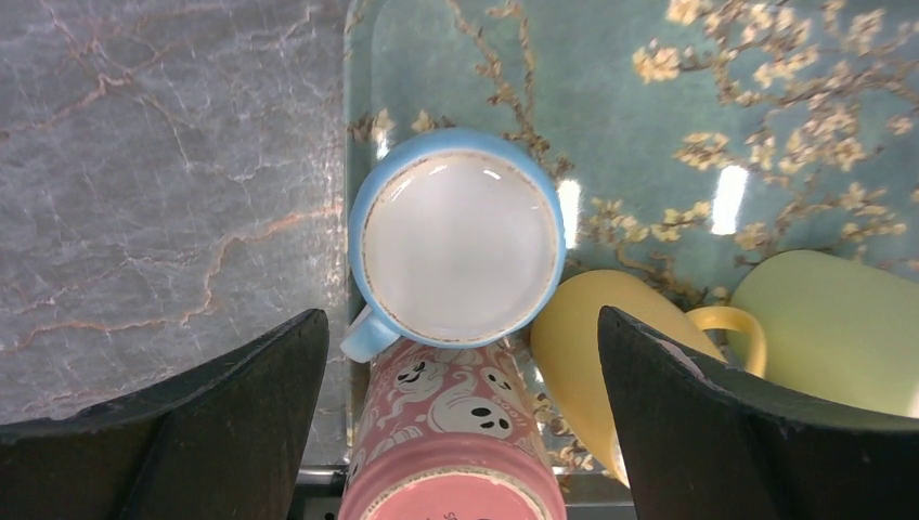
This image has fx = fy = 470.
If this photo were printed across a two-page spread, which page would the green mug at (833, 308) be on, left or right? right
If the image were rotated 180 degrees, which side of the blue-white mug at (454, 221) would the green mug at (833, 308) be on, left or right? left
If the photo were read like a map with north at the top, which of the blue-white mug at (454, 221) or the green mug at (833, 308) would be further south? the green mug
